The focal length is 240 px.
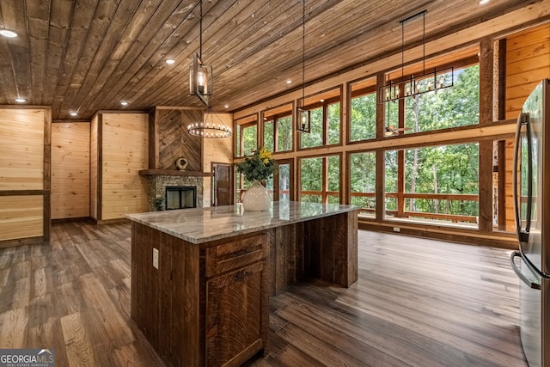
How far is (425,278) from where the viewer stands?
293 cm

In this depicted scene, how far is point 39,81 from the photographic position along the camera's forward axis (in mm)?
4195

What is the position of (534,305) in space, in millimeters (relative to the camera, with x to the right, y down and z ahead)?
(1507, 707, 1410)

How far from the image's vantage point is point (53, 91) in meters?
4.80

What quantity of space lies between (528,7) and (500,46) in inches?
47.0

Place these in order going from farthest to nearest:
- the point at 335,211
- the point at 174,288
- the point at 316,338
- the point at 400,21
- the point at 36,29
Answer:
the point at 400,21 > the point at 36,29 > the point at 335,211 > the point at 316,338 > the point at 174,288

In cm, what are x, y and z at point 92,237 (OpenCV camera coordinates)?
(-391, 116, 520)

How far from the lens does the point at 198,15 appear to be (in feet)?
10.3

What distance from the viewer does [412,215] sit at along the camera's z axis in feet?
21.3

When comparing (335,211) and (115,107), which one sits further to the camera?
(115,107)

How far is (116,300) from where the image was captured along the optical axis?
2.43 m

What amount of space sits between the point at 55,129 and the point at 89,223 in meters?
3.02

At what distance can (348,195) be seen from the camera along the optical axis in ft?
20.7

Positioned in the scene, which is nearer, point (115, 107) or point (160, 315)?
point (160, 315)

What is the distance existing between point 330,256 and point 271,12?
3310 millimetres

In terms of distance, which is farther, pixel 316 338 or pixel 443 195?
pixel 443 195

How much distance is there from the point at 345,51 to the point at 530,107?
4.04 m

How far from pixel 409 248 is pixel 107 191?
25.1ft

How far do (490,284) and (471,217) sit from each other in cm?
354

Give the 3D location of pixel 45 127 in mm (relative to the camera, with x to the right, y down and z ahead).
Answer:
(-4560, -1112, 4844)

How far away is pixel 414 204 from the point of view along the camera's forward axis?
6527 mm

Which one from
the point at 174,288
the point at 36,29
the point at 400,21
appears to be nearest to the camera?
the point at 174,288

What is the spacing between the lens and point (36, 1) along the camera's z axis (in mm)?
2494
